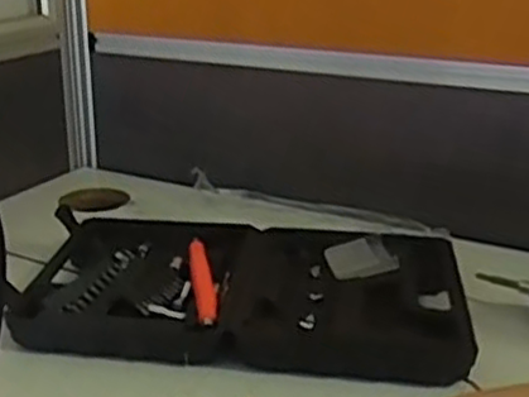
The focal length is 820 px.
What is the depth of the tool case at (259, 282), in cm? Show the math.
Edge pixels: (10, 302), (476, 341)
Physical size ~ 38.2 cm
Size in pixels = sqrt((476 - 10)**2 + (341 - 302)**2) = 468 px
Depth = focal length * physical size / size in pixels = 820 * 38.2 / 468 = 66.9 cm
